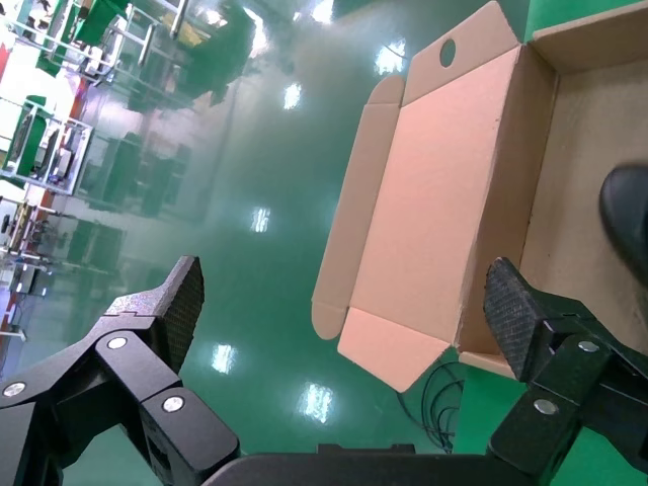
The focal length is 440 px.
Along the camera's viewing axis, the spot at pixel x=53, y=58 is 199.1 inches out.
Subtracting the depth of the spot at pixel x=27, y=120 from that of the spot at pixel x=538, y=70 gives -194.2 inches.
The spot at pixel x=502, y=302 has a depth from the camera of 5.7 inches.
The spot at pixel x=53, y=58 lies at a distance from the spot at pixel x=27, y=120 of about 32.8 inches.
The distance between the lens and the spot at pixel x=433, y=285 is 14.3 inches.
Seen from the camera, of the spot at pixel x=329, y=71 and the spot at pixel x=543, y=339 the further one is the spot at pixel x=329, y=71.
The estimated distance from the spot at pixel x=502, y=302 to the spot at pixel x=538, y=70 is 10.5 inches.
